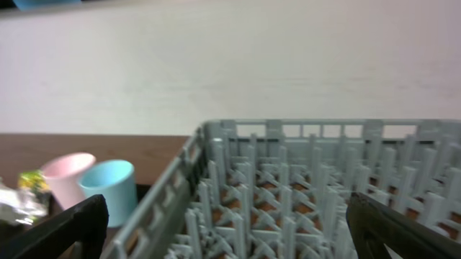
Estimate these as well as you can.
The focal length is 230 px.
Input: How far in front of the tool tip does the light blue cup at [109, 173] sit along the tool axis, ignoring sideways offset?
Output: 9.5 inches from the fingertips.
